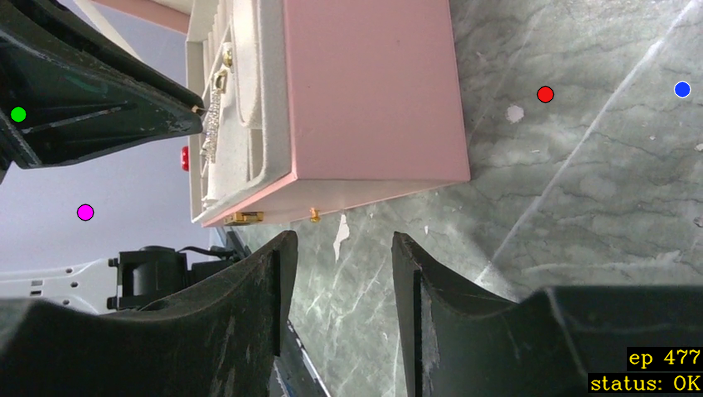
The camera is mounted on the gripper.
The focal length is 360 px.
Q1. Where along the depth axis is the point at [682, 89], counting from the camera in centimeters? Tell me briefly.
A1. It's roughly 9 cm from the lens.

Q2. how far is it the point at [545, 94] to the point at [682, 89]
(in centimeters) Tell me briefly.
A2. Just about 4 cm.

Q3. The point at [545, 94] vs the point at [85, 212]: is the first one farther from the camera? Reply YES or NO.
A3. NO

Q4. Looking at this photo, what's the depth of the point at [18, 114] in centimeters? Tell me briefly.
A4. Estimated at 16 cm.

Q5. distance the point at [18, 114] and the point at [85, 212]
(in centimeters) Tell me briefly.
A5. Just about 56 cm.

